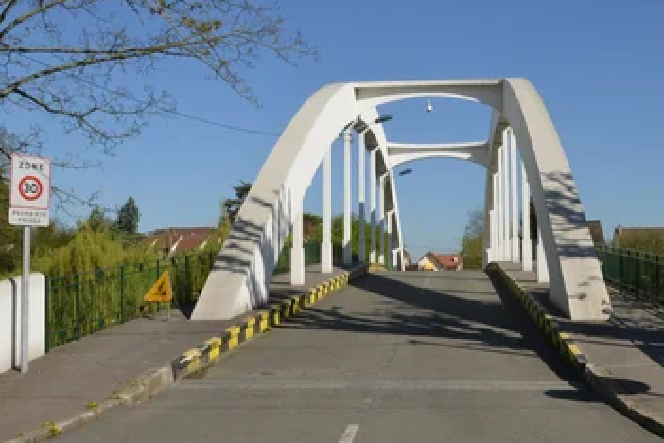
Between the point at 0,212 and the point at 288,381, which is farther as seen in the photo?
the point at 0,212

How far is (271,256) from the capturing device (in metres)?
22.3

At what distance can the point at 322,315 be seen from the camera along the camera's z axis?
2226 centimetres

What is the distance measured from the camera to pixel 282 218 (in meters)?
23.1

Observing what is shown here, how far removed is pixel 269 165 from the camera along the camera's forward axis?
931 inches

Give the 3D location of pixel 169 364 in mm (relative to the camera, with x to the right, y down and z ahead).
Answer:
(-2235, 1969, 13098)

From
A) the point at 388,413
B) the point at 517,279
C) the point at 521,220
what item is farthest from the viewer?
the point at 521,220

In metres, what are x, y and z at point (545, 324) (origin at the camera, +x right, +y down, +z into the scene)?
(3.98, 1.92, 17.28)

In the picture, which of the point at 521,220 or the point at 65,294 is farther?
the point at 521,220

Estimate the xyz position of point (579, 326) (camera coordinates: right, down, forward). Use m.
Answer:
(4.31, 1.83, 16.14)

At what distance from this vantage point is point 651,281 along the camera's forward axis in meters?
20.3

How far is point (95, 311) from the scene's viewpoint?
1675cm

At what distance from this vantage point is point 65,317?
15282 mm

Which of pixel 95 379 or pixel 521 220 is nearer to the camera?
pixel 95 379

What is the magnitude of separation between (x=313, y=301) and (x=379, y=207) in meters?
31.6

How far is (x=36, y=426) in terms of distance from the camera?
959cm

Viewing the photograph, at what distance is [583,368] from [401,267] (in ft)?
185

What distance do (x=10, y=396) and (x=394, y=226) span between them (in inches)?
2321

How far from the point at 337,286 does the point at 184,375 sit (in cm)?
1803

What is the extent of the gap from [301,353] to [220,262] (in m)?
4.63

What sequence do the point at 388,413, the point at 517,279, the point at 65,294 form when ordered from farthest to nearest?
1. the point at 517,279
2. the point at 65,294
3. the point at 388,413

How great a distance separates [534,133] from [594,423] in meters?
14.2

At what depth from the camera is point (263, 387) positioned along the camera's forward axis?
12.4 metres
